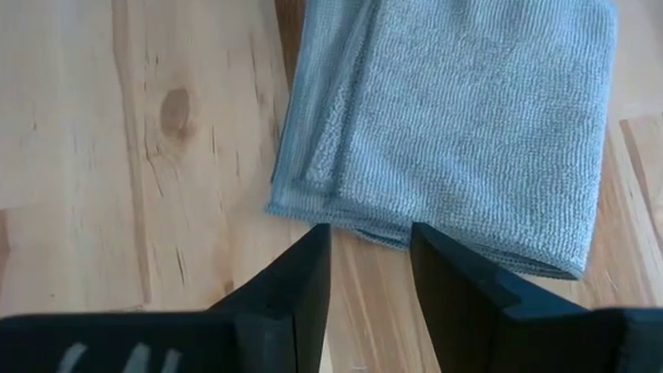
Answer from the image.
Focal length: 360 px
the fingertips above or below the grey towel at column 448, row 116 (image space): Below
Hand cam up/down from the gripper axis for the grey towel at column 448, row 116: Up
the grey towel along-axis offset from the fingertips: 3.0 inches
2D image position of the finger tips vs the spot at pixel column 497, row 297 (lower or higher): Higher
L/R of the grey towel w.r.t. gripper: Right
